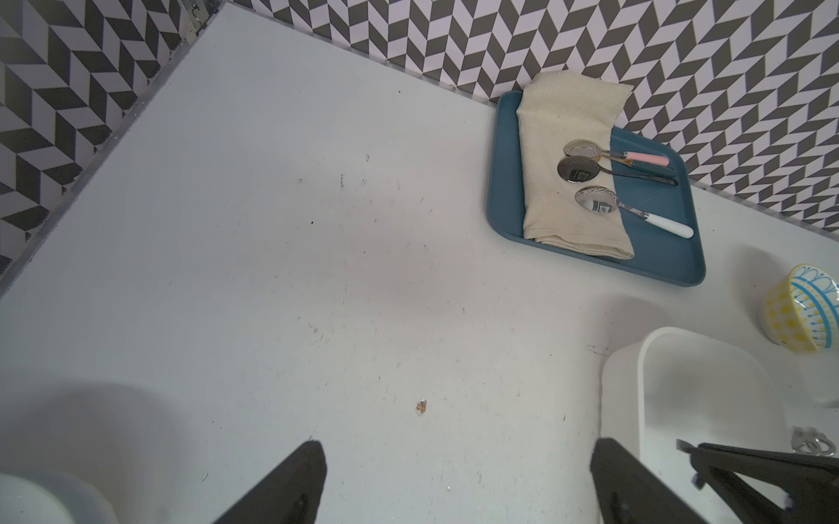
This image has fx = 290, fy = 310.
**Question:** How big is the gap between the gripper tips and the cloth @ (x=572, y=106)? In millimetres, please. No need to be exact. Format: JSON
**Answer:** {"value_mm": 448}

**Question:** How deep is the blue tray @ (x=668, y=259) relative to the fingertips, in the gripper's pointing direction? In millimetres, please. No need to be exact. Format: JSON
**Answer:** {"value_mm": 301}

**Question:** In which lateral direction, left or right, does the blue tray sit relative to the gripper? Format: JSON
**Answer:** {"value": "right"}

